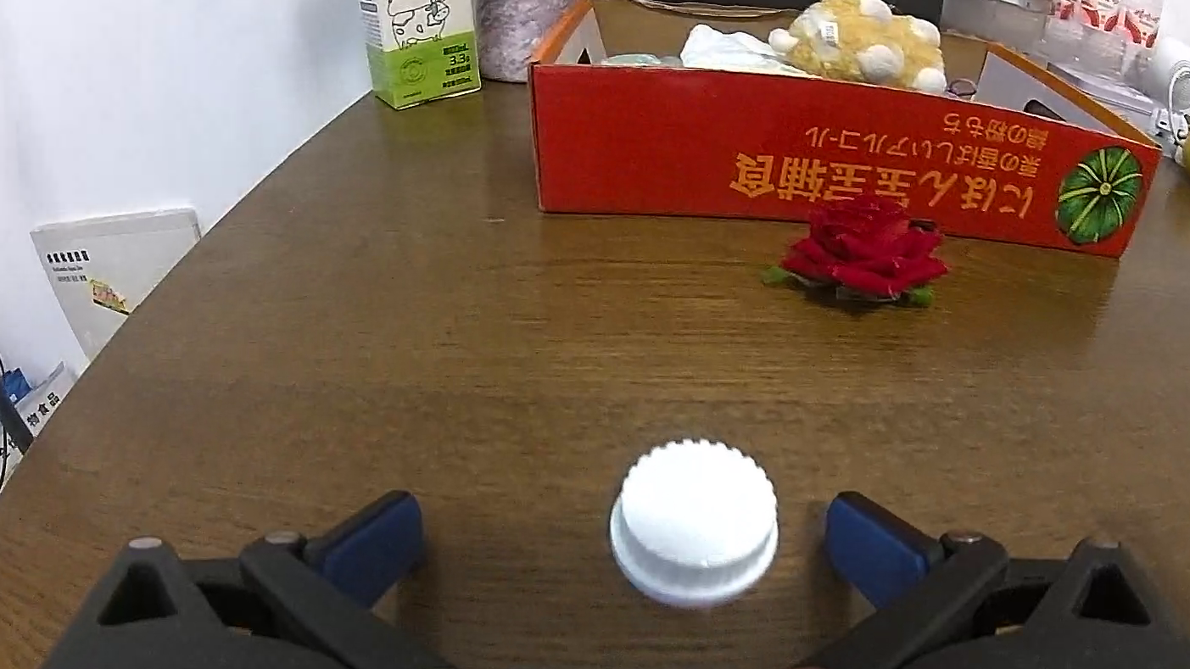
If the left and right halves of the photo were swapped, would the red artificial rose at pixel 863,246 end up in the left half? yes
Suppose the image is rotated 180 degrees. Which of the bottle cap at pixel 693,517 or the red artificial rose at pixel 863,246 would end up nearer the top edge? the bottle cap
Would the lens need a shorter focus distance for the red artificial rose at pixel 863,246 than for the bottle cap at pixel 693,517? no
